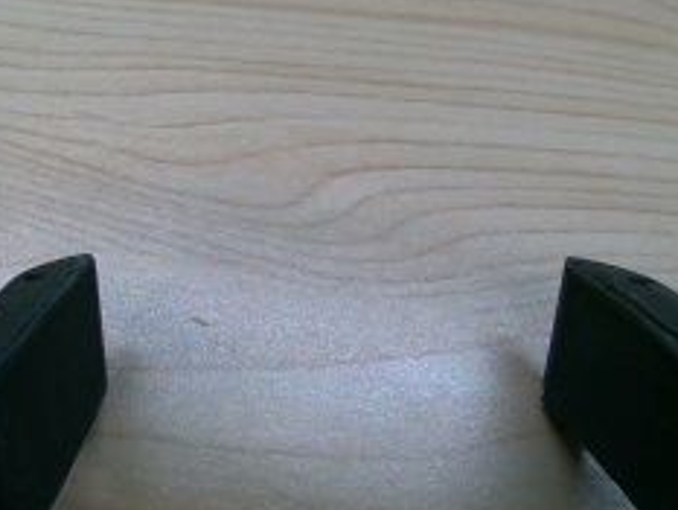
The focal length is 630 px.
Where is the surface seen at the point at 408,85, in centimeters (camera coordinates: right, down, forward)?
(1.4, -3.6, 13.8)

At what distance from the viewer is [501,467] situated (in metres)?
0.100

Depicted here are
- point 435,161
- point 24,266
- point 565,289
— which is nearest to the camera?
point 565,289

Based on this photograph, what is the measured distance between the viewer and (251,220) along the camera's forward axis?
0.118 m

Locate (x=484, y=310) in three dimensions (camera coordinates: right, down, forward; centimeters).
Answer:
(2.5, 1.0, 11.3)

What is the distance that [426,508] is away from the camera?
0.312 ft

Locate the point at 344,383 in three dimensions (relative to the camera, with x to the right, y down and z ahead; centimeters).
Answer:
(0.1, 2.1, 10.4)

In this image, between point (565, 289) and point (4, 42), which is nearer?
point (565, 289)

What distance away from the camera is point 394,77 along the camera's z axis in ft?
0.457

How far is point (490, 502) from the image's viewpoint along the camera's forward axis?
97mm

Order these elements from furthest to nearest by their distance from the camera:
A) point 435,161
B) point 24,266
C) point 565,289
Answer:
1. point 435,161
2. point 24,266
3. point 565,289

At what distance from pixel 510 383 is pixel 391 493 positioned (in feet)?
0.090

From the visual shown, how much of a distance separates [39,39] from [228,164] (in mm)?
56

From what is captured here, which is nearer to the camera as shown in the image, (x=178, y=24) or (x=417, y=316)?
(x=417, y=316)

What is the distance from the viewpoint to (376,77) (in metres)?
0.139

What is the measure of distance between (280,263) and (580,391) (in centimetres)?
5.3

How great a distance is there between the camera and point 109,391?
0.099 m

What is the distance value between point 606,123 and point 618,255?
1.26 inches

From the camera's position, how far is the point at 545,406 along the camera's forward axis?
106mm

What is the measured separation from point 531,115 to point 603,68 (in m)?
0.023

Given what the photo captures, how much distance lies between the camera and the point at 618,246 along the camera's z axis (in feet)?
0.403

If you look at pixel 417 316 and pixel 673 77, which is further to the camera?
pixel 673 77

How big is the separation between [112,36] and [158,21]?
0.011m
